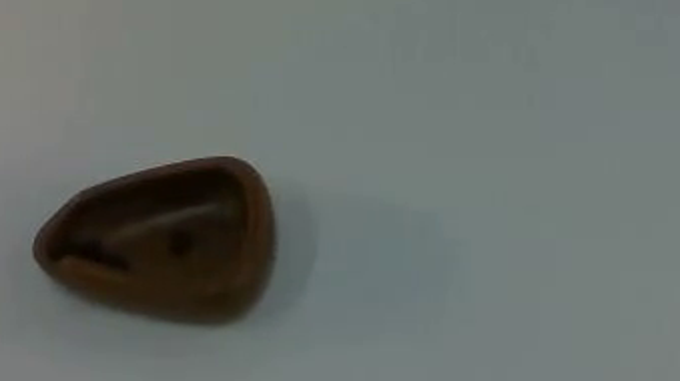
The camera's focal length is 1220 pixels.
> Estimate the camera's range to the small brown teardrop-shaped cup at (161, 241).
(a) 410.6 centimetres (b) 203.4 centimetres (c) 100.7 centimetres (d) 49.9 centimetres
(d) 49.9 centimetres
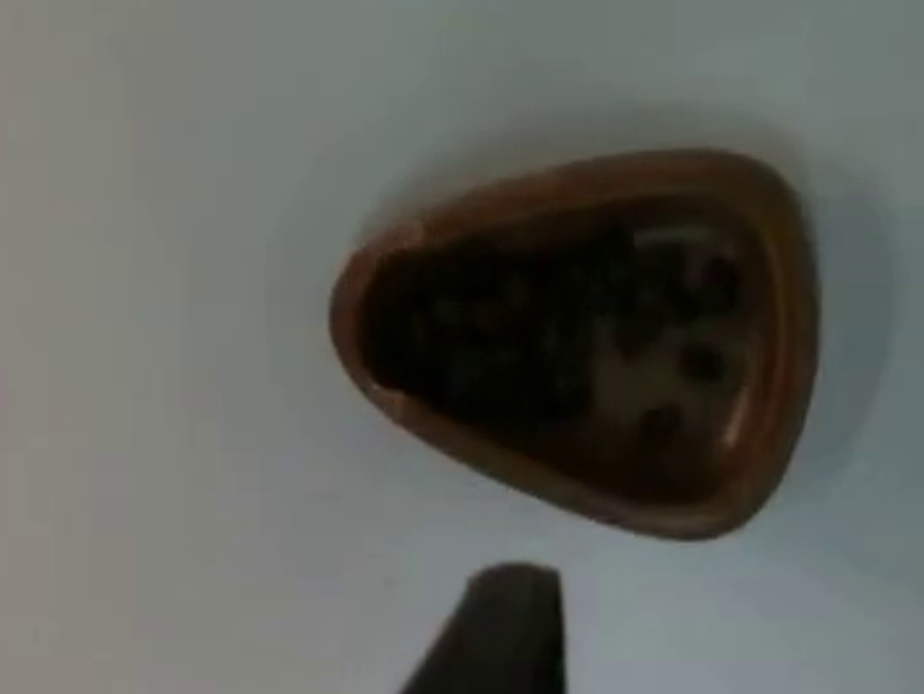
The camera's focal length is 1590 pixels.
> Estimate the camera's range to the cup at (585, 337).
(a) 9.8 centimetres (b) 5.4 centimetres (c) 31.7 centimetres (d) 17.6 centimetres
(c) 31.7 centimetres
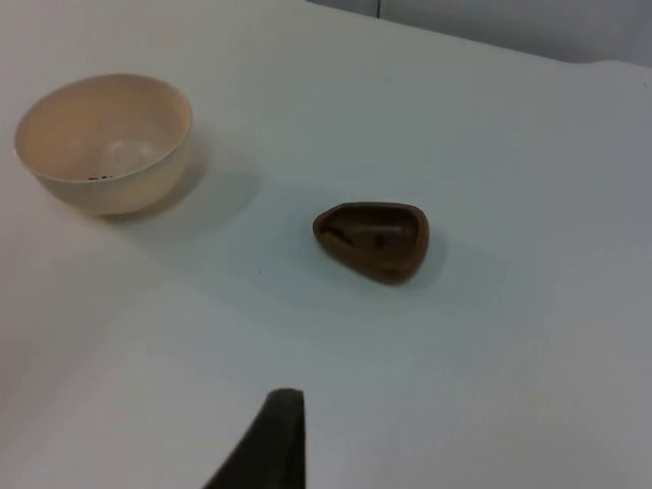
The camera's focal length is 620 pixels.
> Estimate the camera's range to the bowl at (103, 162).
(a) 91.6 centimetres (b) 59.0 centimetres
(b) 59.0 centimetres
